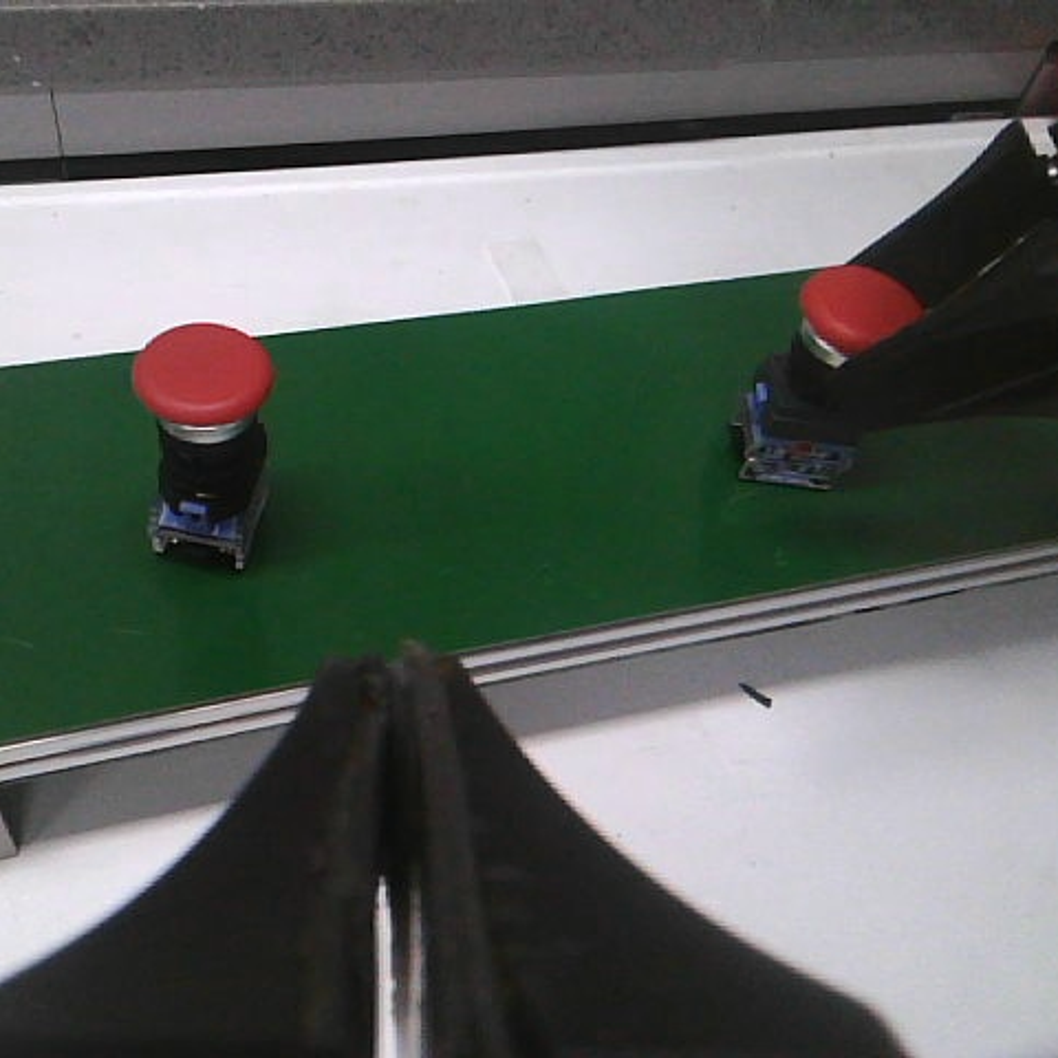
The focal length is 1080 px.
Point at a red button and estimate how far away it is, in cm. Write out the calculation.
Position in the image: (201, 373)
Edge pixels: (133, 373), (274, 373)
Apparent size = 274 − 133 = 141 px
Real size ≈ 3.8 cm
Distance from the camera = focal length × real size ÷ apparent size = 1080 × 3.8 ÷ 141 = 29.1 cm
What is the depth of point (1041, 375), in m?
0.293
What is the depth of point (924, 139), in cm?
65.9
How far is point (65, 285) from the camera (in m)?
0.515
